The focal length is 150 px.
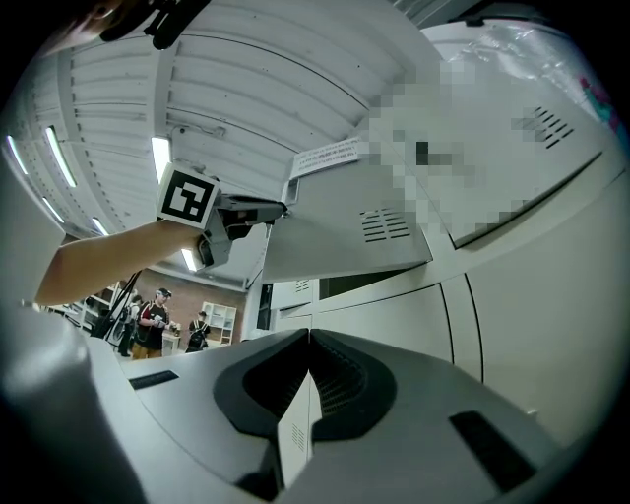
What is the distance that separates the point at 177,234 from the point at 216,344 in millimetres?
4890

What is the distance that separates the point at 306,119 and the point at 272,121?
31.6 cm

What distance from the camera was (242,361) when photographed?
0.054 meters

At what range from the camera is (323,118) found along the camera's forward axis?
3.490 feet

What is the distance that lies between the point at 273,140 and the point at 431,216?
5.275 ft

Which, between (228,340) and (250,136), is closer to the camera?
(250,136)

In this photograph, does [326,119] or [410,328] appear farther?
[326,119]

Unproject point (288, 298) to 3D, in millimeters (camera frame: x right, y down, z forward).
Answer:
(-74, 140, 469)

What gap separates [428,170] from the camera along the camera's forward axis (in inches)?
6.76

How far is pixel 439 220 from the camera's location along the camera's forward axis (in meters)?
0.157

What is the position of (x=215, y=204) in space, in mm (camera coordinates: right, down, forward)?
(-125, -66, 167)

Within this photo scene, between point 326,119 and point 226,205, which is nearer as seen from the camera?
point 226,205

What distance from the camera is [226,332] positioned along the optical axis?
147.44 inches

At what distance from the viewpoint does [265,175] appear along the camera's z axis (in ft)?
5.164

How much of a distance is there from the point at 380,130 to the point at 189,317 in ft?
17.484

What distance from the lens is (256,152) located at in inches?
51.88

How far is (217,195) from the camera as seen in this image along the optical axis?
0.548 ft
